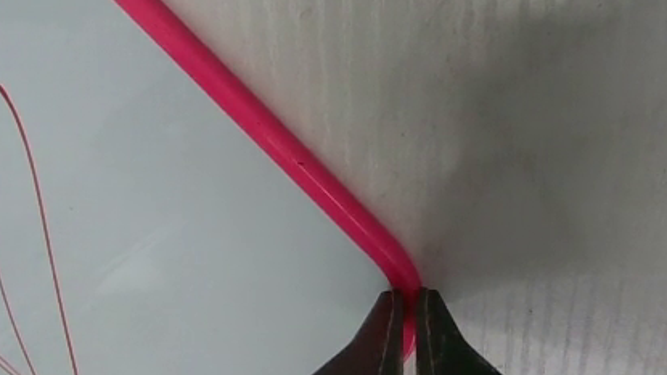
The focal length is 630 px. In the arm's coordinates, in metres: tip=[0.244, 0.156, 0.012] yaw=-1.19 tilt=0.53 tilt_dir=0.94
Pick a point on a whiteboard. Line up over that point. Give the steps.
Whiteboard: pixel (164, 269)
Where the gripper would land: (413, 301)
Gap right in the picture ≈ -0.072 m
Gap up in the picture ≈ -0.002 m
Picture right, in the arm's axes = (cos(yaw), sin(yaw)) = (cos(-1.19), sin(-1.19)) = (0.372, -0.928)
Picture up, in the arm's axes = (-sin(yaw), cos(yaw)) = (0.928, 0.372)
Move = gap right * picture right + gap up * picture up = -0.072 * (0.372, -0.928) + (-0.002) * (0.928, 0.372) = (-0.029, 0.066) m
Goal = tip + move = (0.244, 0.156) + (-0.029, 0.066) = (0.215, 0.222) m
Distance to move = sqrt((-0.029)^2 + 0.066^2) = 0.072 m
Already lined up (within 0.02 m)? 0.072 >= 0.02, so no
